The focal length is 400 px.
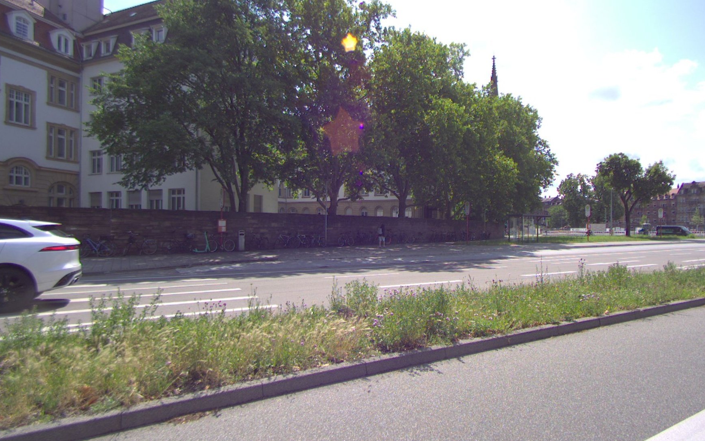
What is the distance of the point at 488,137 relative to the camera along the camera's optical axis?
32306mm

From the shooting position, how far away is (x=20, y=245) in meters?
7.25

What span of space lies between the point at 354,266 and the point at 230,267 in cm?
482

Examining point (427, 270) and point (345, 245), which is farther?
point (345, 245)

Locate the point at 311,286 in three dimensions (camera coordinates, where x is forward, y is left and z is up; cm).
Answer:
(983, 102, -156)

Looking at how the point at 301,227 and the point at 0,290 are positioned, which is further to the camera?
the point at 301,227

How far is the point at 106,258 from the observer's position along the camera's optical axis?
55.1ft

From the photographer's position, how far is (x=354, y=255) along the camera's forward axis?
839 inches

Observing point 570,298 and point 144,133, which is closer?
point 570,298

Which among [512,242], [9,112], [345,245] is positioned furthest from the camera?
[9,112]

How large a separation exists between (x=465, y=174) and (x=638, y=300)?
27135mm

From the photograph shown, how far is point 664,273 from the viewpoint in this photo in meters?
8.85

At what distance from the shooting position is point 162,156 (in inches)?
720

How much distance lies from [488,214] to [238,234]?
41.3 meters

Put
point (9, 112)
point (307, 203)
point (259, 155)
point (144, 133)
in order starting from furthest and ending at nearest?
point (307, 203) > point (9, 112) > point (259, 155) > point (144, 133)

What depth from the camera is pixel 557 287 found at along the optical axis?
7345mm

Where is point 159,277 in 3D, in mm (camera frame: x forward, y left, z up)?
(11894, 5699, -1632)

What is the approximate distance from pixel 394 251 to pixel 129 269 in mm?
14213

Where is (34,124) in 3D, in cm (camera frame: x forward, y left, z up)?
(3257, 2562, 746)

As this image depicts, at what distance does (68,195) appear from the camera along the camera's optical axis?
35.9 m

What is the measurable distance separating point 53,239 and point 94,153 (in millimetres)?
32643

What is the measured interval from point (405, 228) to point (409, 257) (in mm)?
14624

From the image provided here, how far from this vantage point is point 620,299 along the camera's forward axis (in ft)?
21.3
